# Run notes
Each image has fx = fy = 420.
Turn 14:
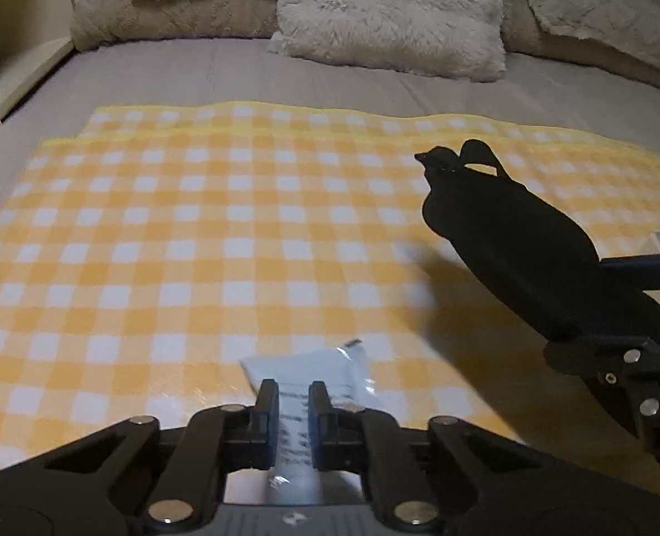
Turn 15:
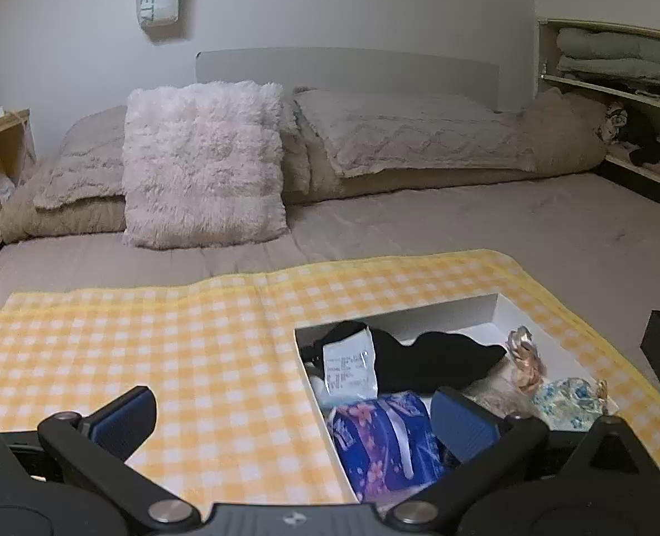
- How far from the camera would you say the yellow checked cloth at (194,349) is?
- 55.8 centimetres
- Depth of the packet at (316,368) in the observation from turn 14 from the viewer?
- 21.8 centimetres
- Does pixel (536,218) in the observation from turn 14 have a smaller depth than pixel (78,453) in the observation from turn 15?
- no
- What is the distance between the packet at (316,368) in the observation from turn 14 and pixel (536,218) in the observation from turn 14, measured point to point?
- 14.0 centimetres
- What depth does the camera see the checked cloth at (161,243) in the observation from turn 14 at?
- 27.2 centimetres
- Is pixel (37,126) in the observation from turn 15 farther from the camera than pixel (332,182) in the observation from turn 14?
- yes
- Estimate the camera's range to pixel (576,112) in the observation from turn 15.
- 138.5 centimetres
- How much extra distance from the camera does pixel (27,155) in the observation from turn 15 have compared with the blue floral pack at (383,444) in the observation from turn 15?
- 69.7 centimetres
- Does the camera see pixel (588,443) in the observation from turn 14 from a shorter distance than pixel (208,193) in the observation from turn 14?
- yes
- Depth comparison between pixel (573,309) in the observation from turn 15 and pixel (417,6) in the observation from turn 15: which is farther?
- pixel (417,6) in the observation from turn 15
